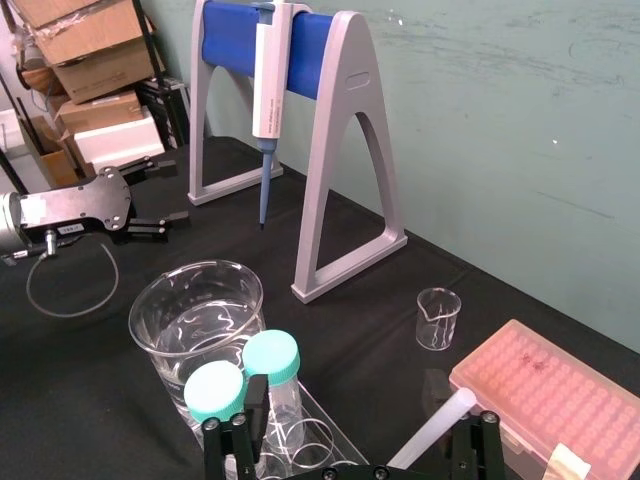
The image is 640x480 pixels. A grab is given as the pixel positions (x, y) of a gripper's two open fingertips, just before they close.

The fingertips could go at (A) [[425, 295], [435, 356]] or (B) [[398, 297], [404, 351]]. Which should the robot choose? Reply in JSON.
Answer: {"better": "A", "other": "slips"}

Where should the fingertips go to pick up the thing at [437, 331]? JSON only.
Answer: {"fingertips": [[403, 317], [467, 331]]}

